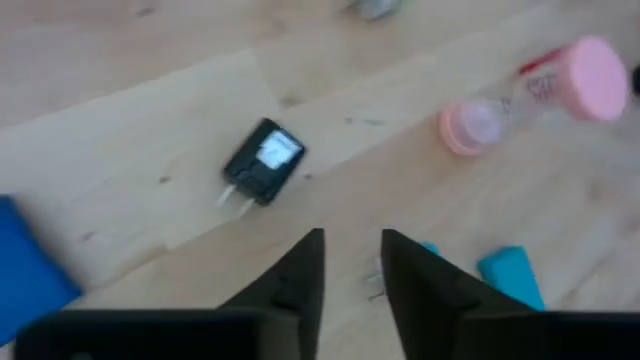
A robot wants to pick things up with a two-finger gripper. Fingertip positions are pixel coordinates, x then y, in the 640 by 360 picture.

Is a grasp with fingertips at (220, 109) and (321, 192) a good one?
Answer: Yes

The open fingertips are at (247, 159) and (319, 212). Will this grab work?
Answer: No

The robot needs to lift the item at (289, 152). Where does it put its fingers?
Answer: [[222, 139], [296, 194]]

